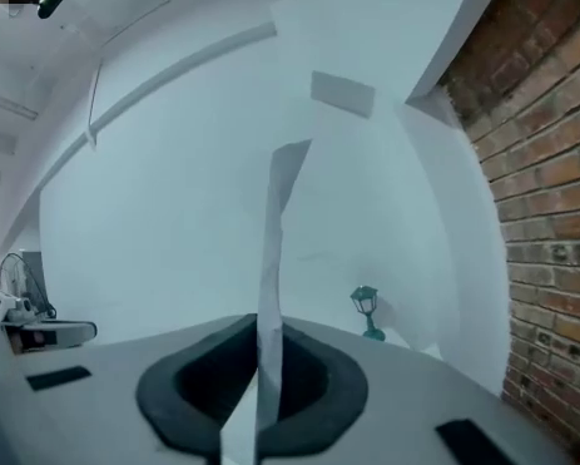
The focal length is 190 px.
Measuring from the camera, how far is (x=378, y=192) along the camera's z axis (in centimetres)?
62.3

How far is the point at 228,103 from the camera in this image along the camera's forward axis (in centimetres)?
68.7

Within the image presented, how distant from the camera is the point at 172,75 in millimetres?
708

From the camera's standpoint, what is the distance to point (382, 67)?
0.454 meters

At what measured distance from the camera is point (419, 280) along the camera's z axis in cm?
59.3

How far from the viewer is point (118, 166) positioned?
2.361 feet

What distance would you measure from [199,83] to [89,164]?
87.5 cm

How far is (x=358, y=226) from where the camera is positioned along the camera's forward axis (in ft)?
2.041

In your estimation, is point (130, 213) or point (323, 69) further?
point (130, 213)

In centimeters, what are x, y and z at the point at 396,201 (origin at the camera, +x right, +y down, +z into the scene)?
(36.6, -10.3, 61.6)

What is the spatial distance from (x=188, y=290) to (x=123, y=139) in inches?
35.54

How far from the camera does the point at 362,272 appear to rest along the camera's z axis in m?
0.612

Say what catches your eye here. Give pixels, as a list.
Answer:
- sheet [268,261]

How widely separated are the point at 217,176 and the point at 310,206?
370 millimetres

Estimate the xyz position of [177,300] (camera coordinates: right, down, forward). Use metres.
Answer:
(-0.447, 0.282, 0.660)

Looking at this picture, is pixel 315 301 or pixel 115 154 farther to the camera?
pixel 115 154

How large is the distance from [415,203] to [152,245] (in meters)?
0.998
